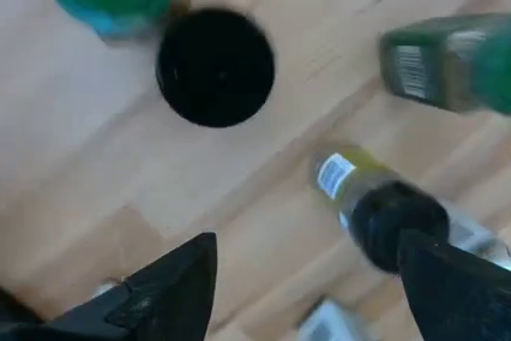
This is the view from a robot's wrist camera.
- is the spice jar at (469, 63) right of the gripper?
- yes
- The location of the black cap at (215, 66): how do I move the spice jar at (469, 63) there, using the camera's left/right, up/down and forward/back? A rough figure will do.
- 11 centimetres left, 1 centimetre down and 3 centimetres back
